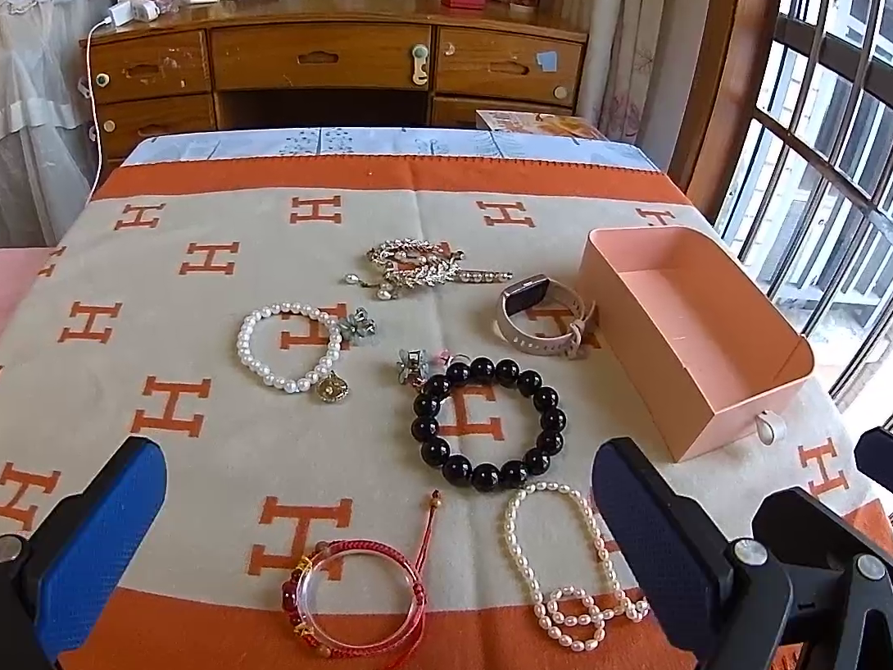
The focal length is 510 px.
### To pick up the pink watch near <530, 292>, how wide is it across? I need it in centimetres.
It's about 6 centimetres across.

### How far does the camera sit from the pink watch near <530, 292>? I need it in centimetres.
34 centimetres, roughly.

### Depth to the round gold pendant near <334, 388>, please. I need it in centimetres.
30 centimetres or so.

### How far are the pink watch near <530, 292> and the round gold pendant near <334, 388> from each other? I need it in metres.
The distance is about 0.15 metres.

